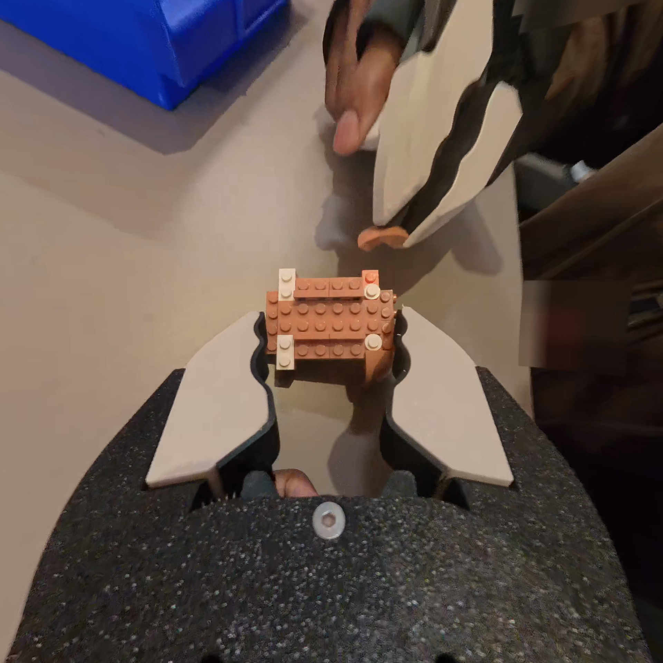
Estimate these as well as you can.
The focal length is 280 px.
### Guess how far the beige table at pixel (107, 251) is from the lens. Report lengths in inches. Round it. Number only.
6

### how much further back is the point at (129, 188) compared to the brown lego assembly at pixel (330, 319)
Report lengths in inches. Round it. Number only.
1

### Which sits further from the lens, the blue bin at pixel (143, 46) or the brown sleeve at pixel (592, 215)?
brown sleeve

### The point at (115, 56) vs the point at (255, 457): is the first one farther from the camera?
yes

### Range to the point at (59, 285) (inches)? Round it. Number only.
5

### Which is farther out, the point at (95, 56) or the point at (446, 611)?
point at (95, 56)

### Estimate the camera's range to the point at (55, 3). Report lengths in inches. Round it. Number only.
5

